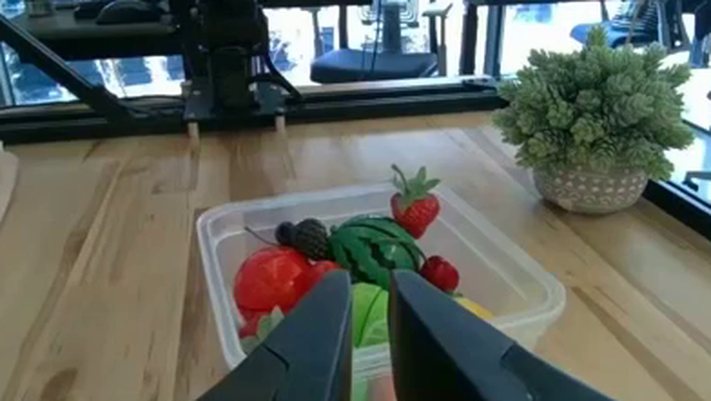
> Estimate the camera's range to the surface at (546, 244). I need it in centimetres. Number only.
50.9
> Which is the closer of the two, the surface at (390, 29) or the surface at (664, 378)?
surface at (664, 378)
> Judge whether the surface at (452, 11) lies more than 100 cm away from the camera.
Yep
> The surface at (537, 213) and the surface at (632, 117): which one is nearer to the camera?
surface at (632, 117)
> What's the distance from my viewpoint to the surface at (673, 369) (centimetres)? Number only.
36.7
> How far is the surface at (664, 378) located from the surface at (452, 11) (centimetres)? Number only.
271.8
> Checking: how far is the surface at (673, 369) from the surface at (546, 244) (centimetres)? Number only.
15.9
> The surface at (537, 213) from the surface at (390, 29), distance (centimetres)? Number only.
249.3
